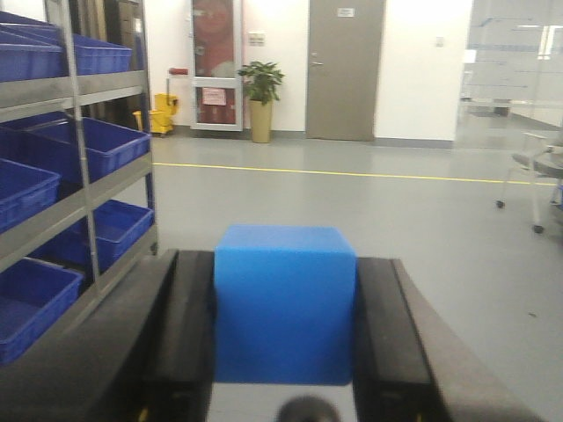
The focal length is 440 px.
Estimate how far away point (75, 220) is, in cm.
156.4
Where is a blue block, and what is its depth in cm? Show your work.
Location: (286, 277)
Edge pixels: (282, 382), (286, 226)
Apparent span = √((286 − 282)² + (382 − 226)²) = 156 px
Physical span ≈ 3.7 cm
Depth = focal length × physical span / apparent span = 440 × 3.7 / 156 = 10.4 cm
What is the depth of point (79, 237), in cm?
175.7
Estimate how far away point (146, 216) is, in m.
2.186
